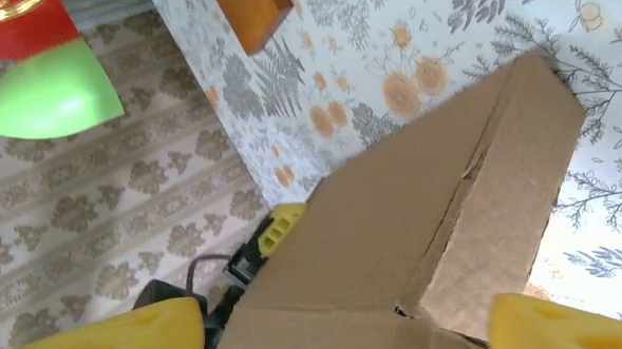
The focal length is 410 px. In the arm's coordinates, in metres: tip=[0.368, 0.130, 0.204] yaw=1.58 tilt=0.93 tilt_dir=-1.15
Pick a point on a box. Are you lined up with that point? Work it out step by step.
Box: at (422, 212)
Going straight down, the gripper lands: right of the image
Gap right in the image ≈ -0.033 m
Gap up in the image ≈ -0.054 m
Image right, in the arm's axes = (cos(yaw), sin(yaw)) = (cos(1.58), sin(1.58)) = (-0.009, 1.000)
Image up, in the arm's axes = (-sin(yaw), cos(yaw)) = (-1.000, -0.009)
Move = gap right · image right + gap up · image up = -0.033 · (-0.009, 1.000) + (-0.054) · (-1.000, -0.009) = (0.054, -0.033) m
Target = tip + move = (0.368, 0.130) + (0.054, -0.033) = (0.422, 0.097) m
Length of the move = √(0.054² + (-0.033)²) = 0.063 m
Lined up (within 0.02 m)? 0.063 ≥ 0.02, so no
